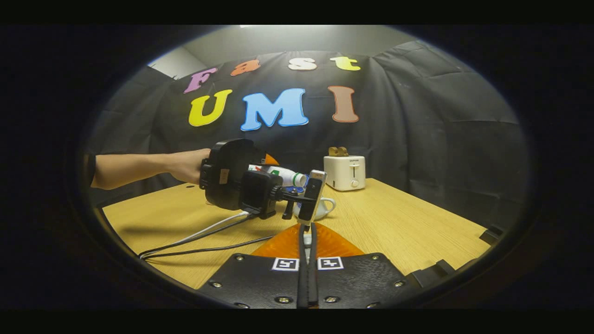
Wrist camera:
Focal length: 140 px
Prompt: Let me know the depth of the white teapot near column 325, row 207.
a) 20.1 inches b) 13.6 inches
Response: b)

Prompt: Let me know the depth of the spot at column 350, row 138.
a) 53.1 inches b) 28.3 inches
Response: b)

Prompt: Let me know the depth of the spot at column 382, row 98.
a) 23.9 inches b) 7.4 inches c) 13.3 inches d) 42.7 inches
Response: a)

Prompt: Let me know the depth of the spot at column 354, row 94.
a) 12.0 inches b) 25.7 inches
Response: b)

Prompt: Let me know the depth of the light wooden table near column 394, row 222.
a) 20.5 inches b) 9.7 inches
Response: b)

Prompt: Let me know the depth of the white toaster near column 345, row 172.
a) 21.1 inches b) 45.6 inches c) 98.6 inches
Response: a)

